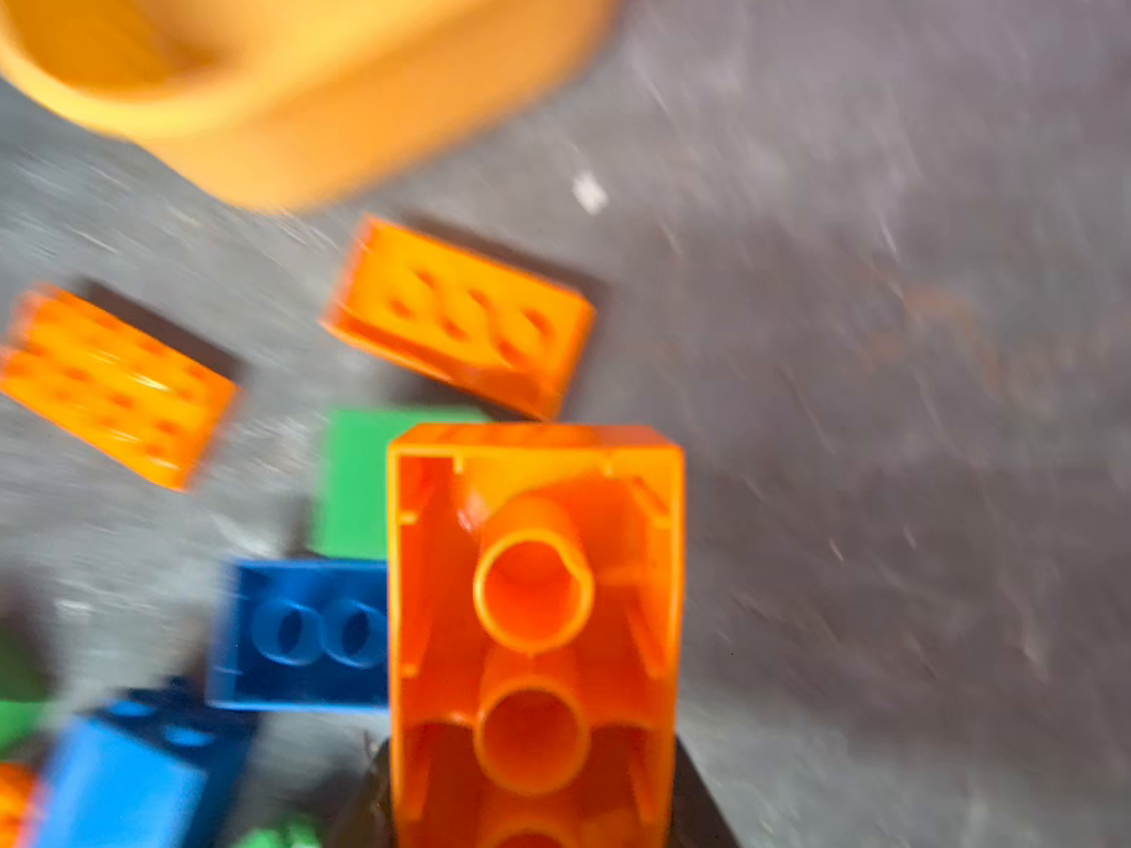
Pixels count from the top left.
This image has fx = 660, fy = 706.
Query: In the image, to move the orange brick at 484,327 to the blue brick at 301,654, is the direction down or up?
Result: down
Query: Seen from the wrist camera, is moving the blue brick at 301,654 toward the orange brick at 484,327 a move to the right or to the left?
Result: right
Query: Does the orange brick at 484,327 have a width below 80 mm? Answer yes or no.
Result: yes
